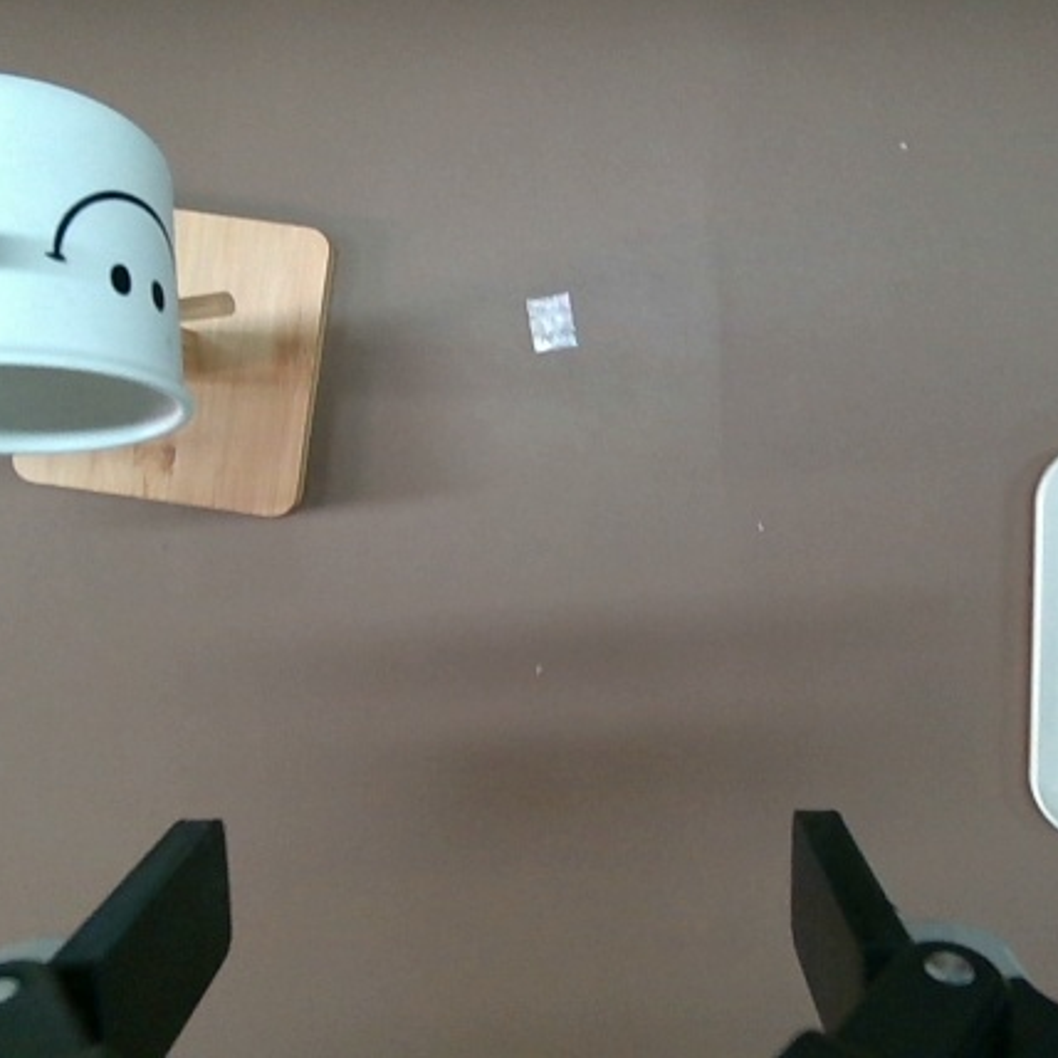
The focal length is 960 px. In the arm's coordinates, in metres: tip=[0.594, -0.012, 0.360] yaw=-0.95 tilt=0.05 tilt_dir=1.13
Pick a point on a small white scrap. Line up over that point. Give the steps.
Small white scrap: at (550, 310)
Going straight down, the gripper lands at: (577, 559)
Offset right in the image ≈ -0.013 m
Offset up in the image ≈ 0.140 m
Image right, in the arm's axes = (cos(yaw), sin(yaw)) = (cos(-0.95), sin(-0.95)) = (0.582, -0.813)
Image up, in the arm's axes = (-sin(yaw), cos(yaw)) = (0.813, 0.582)
Move = offset right × image right + offset up × image up = -0.013 × (0.582, -0.813) + 0.140 × (0.813, 0.582) = (0.106, 0.092) m
Goal = tip + move = (0.594, -0.012) + (0.106, 0.092) = (0.700, 0.080) m
Length of the move = √(0.106² + 0.092²) = 0.140 m
Lined up already (within 0.02 m)? 0.140 ≥ 0.02, so no
